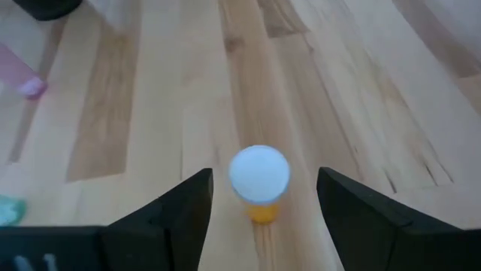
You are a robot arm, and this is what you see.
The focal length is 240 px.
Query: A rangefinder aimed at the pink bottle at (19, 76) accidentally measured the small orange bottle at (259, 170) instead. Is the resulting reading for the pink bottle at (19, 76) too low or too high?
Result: too low
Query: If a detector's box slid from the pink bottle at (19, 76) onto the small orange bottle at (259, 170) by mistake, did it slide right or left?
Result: right
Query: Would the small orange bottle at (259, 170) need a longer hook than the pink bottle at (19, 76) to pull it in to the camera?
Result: no
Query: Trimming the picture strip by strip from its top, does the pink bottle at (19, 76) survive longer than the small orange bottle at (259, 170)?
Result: no
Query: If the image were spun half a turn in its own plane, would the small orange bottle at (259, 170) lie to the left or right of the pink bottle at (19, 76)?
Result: left
